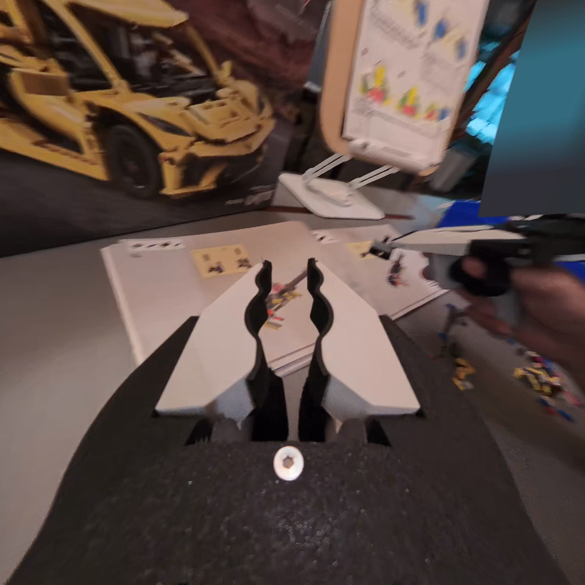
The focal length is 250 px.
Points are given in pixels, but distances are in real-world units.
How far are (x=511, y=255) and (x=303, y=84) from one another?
306 mm

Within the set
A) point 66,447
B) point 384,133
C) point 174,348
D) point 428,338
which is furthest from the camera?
point 384,133

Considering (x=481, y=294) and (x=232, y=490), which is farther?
(x=481, y=294)

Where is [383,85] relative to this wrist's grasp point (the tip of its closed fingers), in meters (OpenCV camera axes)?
(0.136, -0.297, 0.216)

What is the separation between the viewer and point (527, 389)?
0.32 m

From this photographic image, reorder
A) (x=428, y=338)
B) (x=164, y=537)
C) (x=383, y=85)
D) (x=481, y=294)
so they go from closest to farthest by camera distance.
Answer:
(x=164, y=537) < (x=481, y=294) < (x=428, y=338) < (x=383, y=85)

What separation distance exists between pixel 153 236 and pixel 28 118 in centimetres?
12.6

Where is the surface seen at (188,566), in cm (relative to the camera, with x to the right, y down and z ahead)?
(-1.6, 4.2, 3.8)

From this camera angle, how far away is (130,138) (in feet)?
0.69

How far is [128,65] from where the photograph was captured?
18.0 centimetres

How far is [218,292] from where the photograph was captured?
25.0 cm

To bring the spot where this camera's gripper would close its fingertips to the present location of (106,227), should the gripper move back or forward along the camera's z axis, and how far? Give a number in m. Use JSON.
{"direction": "forward", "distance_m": 0.089}

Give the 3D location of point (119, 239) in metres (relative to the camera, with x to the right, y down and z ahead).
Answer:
(-0.180, -0.056, 0.256)

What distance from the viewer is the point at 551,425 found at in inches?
11.44

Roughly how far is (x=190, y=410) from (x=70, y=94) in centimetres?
23.3

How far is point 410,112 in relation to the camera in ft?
1.38

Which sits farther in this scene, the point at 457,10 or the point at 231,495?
the point at 457,10

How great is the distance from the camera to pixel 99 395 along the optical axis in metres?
0.16

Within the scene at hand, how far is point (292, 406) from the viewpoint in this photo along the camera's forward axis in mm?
198

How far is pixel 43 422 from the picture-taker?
5.57 inches

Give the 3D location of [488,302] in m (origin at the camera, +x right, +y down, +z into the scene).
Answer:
(0.198, 0.010, 0.247)

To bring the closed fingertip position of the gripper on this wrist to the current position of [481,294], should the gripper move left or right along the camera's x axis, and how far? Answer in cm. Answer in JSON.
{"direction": "right", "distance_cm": 17.6}

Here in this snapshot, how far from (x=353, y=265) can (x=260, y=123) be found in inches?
8.90

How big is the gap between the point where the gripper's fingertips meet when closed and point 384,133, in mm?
386

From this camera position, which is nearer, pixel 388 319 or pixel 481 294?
pixel 388 319

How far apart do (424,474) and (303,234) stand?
33.4cm

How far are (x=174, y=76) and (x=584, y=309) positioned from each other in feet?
1.29
